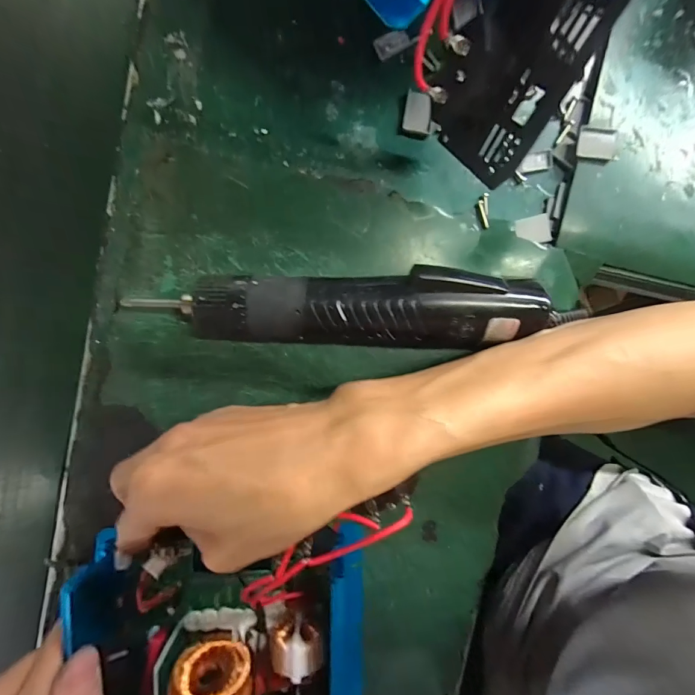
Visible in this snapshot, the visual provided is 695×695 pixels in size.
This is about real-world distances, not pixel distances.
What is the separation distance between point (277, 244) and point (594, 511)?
396mm

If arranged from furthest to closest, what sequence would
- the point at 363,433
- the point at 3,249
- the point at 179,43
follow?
the point at 3,249 → the point at 179,43 → the point at 363,433

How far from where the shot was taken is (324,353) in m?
0.23

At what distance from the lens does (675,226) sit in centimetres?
22.1

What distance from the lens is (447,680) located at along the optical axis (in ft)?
0.80

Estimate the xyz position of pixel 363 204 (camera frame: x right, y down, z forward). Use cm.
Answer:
(1.0, -9.0, 21.7)

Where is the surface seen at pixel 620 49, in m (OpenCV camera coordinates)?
(0.165, -0.180, 0.209)

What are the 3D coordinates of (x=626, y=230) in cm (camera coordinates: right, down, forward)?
(17.7, -7.4, 21.9)

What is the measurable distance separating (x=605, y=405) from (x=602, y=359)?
22 millimetres

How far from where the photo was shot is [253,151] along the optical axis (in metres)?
0.21

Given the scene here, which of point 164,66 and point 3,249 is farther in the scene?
point 3,249

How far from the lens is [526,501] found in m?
0.37

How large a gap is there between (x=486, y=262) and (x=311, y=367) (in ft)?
0.43

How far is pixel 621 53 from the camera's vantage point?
0.688 feet

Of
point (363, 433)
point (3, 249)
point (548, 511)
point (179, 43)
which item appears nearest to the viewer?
point (363, 433)

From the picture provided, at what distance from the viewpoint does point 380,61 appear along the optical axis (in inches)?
8.31

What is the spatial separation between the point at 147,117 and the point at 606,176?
0.922 feet

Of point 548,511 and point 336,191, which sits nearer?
point 336,191

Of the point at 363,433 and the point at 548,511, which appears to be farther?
the point at 548,511

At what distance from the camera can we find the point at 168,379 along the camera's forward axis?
0.22 m

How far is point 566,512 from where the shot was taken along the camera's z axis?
13.88 inches

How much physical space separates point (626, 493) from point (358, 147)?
1.357 ft

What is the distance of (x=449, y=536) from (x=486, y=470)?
5.1 centimetres
